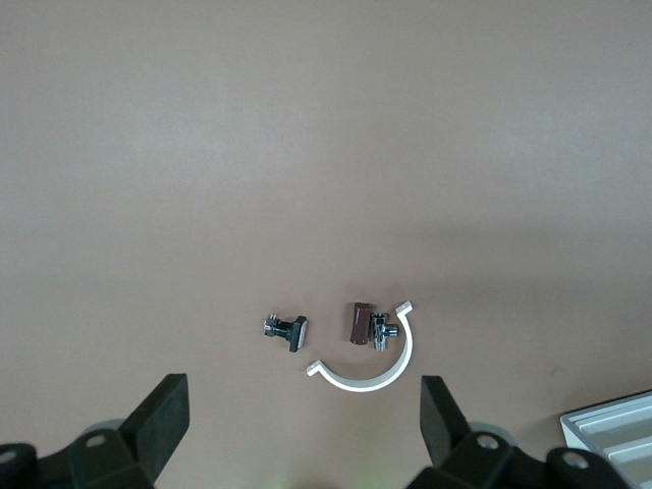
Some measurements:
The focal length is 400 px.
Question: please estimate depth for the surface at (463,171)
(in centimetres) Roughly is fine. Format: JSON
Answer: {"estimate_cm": 59}

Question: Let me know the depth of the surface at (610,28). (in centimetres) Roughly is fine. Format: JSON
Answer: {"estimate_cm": 55}

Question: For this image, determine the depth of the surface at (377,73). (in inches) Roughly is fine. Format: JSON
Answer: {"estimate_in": 22}

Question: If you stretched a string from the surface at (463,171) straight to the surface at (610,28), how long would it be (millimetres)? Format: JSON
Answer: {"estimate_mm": 278}

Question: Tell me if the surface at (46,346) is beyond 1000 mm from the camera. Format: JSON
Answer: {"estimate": false}

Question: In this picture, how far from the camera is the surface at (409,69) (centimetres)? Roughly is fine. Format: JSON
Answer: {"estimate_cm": 57}

